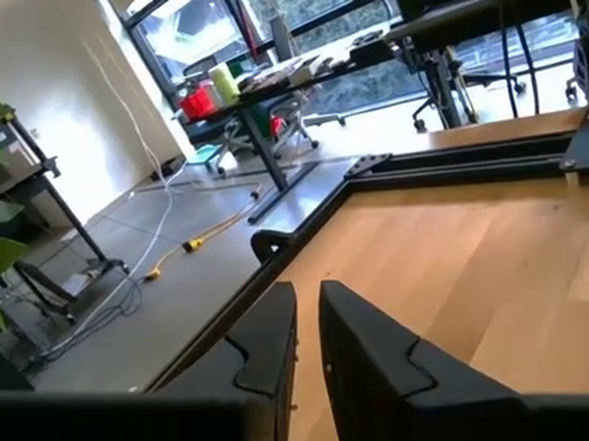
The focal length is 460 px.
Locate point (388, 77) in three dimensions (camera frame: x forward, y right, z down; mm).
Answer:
(4128, 822, -1273)

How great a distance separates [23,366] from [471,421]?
135.73 inches

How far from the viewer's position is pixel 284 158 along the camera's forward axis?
4.49m

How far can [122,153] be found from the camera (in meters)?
5.03

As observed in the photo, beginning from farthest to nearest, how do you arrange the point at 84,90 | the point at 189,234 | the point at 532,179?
1. the point at 84,90
2. the point at 189,234
3. the point at 532,179

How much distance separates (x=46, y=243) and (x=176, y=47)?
2.43m

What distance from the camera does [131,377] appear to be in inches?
92.17

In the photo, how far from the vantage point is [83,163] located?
477.1 cm

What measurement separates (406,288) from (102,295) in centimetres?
344.2

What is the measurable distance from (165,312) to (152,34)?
3.32 m

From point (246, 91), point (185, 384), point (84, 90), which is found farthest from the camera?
point (84, 90)

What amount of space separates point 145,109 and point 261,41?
156.1cm

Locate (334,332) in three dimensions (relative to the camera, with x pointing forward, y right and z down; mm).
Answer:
(89, 7, 22)

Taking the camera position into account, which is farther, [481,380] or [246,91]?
[246,91]

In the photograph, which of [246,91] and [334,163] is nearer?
[246,91]

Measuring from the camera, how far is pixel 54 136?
4.58 meters

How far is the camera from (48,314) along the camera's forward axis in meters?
3.40

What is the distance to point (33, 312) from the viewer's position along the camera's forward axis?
11.016ft

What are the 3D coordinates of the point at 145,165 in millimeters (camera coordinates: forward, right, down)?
(5195, -1727, -638)

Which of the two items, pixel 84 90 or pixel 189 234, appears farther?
pixel 84 90

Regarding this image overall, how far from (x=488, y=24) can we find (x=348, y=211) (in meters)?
0.45

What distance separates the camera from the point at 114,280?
11.971 feet

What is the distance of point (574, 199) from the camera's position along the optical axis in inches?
19.29
